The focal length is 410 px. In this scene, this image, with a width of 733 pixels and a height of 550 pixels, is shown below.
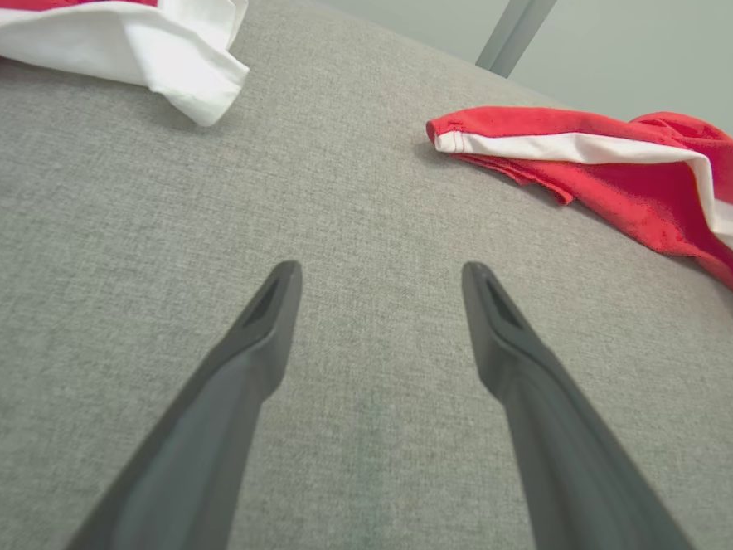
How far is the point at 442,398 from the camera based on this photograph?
0.15m

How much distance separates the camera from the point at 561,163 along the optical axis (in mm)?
245

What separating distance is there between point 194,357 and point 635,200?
27.1 centimetres

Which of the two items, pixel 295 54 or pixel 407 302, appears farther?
pixel 295 54

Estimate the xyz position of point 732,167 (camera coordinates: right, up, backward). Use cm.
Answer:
(23.5, 6.9, -24.5)

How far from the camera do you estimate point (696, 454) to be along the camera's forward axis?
182 millimetres

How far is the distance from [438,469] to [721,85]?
984 mm

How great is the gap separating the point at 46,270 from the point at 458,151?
0.649ft

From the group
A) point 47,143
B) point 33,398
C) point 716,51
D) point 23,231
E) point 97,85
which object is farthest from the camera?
point 716,51

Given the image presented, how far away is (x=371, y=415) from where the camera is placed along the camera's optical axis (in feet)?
0.46

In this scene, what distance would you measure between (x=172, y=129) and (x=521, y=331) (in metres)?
0.17

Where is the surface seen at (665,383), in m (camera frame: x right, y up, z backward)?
(0.147, -0.053, -0.197)

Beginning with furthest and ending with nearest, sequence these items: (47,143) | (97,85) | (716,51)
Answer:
(716,51) > (97,85) > (47,143)

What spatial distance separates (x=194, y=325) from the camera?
13.5 centimetres

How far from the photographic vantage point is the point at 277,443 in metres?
0.13

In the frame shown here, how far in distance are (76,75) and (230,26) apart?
74mm

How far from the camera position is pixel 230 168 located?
0.575 feet

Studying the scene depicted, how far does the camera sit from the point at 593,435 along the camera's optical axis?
62 mm

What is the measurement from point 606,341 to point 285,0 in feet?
1.10

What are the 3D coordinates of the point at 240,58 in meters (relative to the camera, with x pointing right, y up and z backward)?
(-0.073, 0.127, -0.228)

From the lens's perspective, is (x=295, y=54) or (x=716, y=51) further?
(x=716, y=51)

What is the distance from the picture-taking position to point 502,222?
0.22 meters

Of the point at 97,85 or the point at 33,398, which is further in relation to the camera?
the point at 97,85
